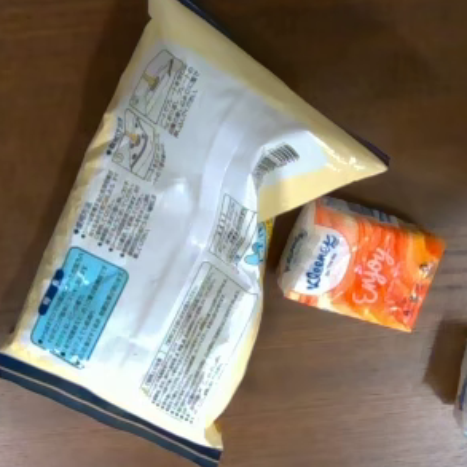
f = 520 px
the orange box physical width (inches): 3
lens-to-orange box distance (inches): 10
